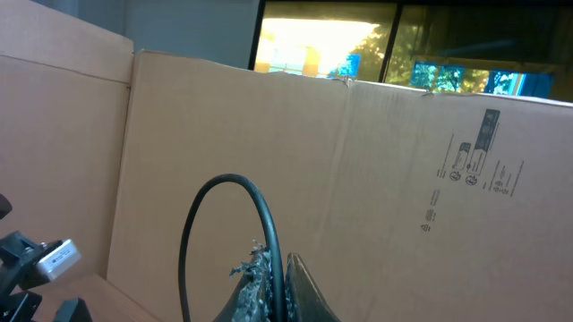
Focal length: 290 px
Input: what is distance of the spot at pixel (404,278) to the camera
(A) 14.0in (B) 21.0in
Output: (B)
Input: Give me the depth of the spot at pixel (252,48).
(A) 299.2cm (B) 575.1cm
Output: (A)
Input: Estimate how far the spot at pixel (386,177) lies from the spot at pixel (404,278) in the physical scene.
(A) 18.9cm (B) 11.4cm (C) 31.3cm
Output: (A)
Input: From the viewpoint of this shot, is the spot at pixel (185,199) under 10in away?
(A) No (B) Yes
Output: (A)
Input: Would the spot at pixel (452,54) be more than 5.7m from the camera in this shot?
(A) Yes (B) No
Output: (B)
